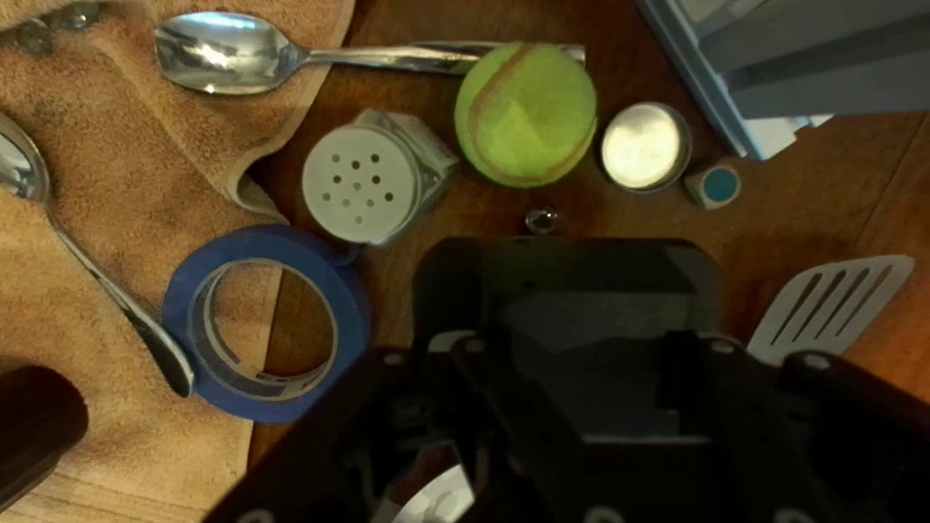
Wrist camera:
Query: Check whether the width of the tennis ball is under 9.1 centimeters.
Result: yes
Query: Please estimate how far the shaker jar at (360, 186) lies from the tennis ball at (526, 113). (in cm)
Result: 7.2 centimeters
Query: What width must the gripper clear to close on the metal lid? (in cm)
Result: 4.5 centimeters
Query: Does the slotted turner or the tennis ball sit farther from the camera?
Result: the slotted turner
Query: Camera distance of the blue tape roll? (in cm)
Result: 28.1 centimeters
Query: Which is closer to the camera if you compare the shaker jar and the metal lid?
Result: the shaker jar
